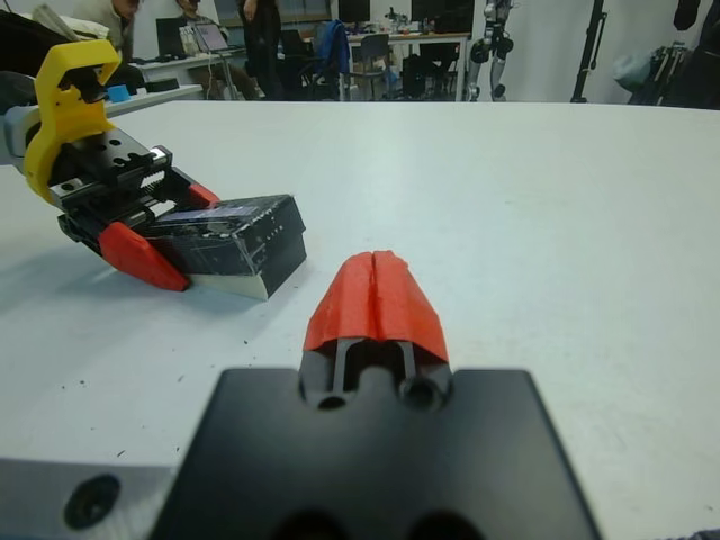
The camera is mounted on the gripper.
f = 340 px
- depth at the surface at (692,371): 0.14 m
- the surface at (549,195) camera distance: 0.28 m
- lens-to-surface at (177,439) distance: 0.13 m
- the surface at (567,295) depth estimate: 0.18 m
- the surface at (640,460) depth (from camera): 0.11 m
